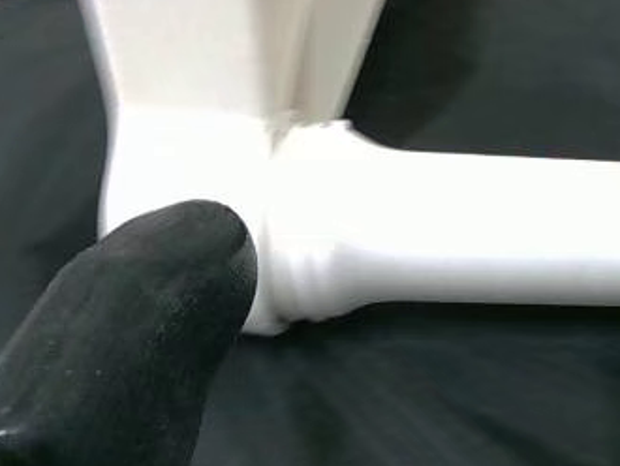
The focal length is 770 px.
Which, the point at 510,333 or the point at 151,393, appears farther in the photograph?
the point at 510,333

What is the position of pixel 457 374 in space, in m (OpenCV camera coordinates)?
(0.031, 0.030, 0.158)

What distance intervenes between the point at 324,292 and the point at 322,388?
0.019m

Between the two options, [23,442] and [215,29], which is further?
[215,29]

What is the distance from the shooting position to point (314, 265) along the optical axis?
0.517ft

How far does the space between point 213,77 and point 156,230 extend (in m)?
0.078

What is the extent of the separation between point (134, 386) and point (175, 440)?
0.44 inches

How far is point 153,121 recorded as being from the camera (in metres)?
0.160

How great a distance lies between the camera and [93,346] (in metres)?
0.070

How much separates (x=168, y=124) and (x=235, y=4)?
0.093 feet

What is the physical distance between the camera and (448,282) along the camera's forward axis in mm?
158

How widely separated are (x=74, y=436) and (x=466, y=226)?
0.104 metres

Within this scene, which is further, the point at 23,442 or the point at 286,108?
the point at 286,108

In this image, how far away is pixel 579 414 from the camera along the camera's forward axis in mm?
149

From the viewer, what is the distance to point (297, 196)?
15.8 cm

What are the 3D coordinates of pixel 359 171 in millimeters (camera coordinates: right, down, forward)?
(11, -13, 159)

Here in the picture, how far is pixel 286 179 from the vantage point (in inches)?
6.25

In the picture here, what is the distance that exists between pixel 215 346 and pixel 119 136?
0.267 feet

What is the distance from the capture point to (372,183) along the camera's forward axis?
0.158 metres

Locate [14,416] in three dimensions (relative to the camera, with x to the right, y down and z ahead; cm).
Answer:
(-2.3, 1.4, 6.3)

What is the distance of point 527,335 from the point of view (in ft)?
0.534
